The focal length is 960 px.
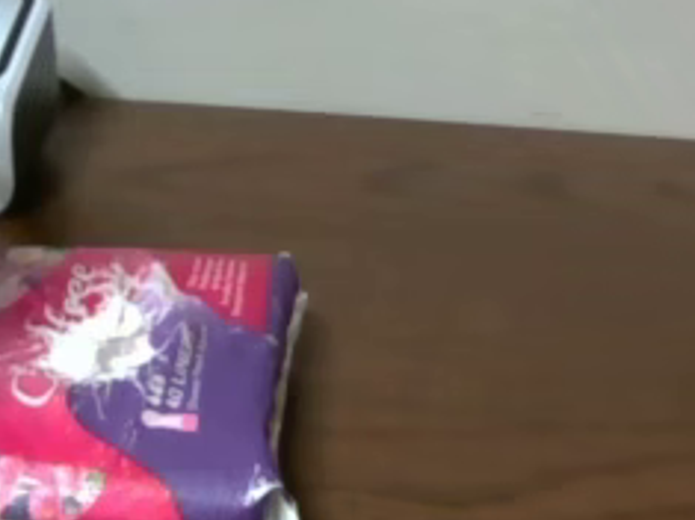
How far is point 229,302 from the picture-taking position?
12.86 inches

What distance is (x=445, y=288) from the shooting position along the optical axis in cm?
44.1

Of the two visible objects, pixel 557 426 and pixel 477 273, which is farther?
pixel 477 273

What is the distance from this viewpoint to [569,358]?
1.306 feet

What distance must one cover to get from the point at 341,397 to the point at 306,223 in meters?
0.138

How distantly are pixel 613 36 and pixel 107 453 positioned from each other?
0.425 metres

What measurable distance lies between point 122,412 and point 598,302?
0.794ft

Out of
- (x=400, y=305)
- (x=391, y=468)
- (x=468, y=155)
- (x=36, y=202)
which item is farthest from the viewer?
(x=468, y=155)

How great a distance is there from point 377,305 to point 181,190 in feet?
0.466

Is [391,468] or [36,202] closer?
[391,468]

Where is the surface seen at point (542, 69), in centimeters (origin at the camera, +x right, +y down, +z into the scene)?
(12.0, -11.6, 58.5)

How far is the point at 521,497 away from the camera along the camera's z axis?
12.98 inches

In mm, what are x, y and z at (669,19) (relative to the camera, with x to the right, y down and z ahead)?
(191, -143, 565)

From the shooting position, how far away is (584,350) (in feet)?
1.328

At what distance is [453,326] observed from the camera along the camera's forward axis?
1.365 feet

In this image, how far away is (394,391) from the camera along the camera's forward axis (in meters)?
0.376

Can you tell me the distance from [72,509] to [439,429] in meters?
0.145

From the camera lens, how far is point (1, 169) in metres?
0.460

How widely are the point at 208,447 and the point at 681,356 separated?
225 millimetres

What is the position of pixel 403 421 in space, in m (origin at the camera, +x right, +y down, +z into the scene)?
(0.021, 0.061, 0.361)

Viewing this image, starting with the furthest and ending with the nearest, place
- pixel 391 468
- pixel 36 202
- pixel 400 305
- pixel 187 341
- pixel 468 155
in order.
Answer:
pixel 468 155, pixel 36 202, pixel 400 305, pixel 391 468, pixel 187 341

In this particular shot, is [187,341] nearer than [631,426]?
Yes

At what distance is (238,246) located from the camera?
0.465 metres
